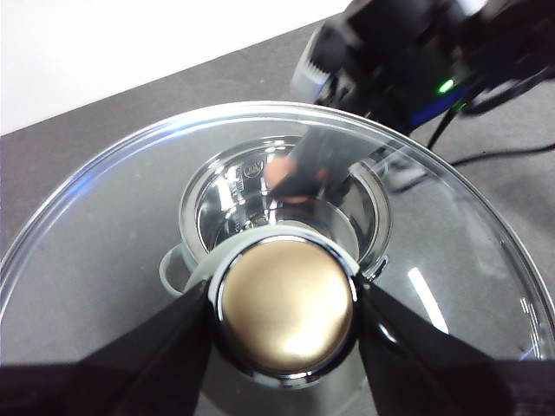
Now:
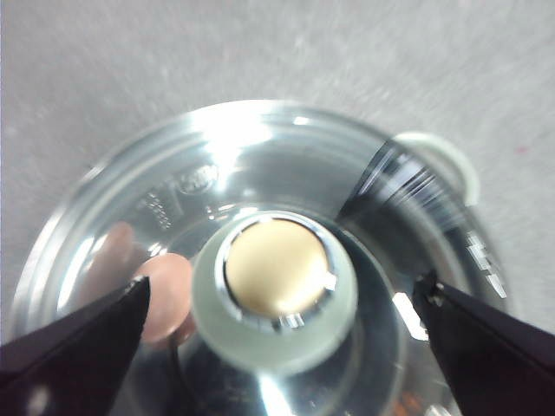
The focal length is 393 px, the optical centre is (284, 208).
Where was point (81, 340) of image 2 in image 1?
on the gripper
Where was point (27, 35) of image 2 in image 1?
[150, 113]
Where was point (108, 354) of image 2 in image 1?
on the gripper
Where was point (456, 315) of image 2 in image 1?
on the gripper
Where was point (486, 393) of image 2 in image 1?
on the gripper
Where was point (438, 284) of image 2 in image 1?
on the gripper
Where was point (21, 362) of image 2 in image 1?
on the gripper
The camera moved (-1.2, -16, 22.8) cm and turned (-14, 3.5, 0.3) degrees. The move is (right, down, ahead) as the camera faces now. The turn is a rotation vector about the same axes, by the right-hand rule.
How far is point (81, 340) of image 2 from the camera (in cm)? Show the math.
Same point in image 1: it moves with the camera, so can't triangulate
Depth by eye ~ 9.3 cm
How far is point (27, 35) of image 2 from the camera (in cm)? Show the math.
Same point in image 1: (150, 113)
Lens distortion: small
With the camera's turn undone = (150, 113) rotated by (14, -3.5, -0.3) degrees = (107, 0)
Parallax in x = 107 - 27 = 80 px
Pixels from centre = 107 - 284 = -177 px
Depth = (focal length * move right - pixels from centre * move ahead) / parallax = (393 * (-1.2) - (-177) * 22.8) / 80 = (-471.6 - (-4035.6)) / 80 = 3564 / 80 = 44.5 cm
